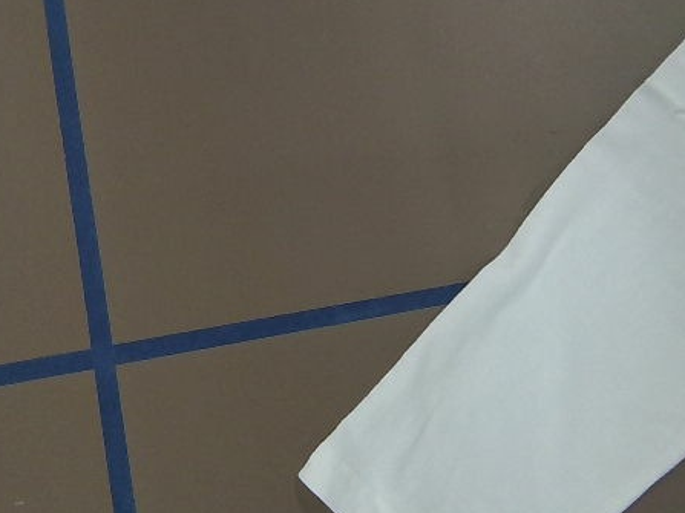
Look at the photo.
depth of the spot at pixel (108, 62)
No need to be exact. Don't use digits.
fifteen inches
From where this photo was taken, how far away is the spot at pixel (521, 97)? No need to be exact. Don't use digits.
sixteen inches
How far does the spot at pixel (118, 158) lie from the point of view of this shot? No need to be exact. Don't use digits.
fourteen inches
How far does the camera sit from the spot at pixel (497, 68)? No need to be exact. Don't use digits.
sixteen inches
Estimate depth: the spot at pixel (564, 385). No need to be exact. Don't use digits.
fifteen inches
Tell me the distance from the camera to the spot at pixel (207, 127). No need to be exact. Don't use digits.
fifteen inches
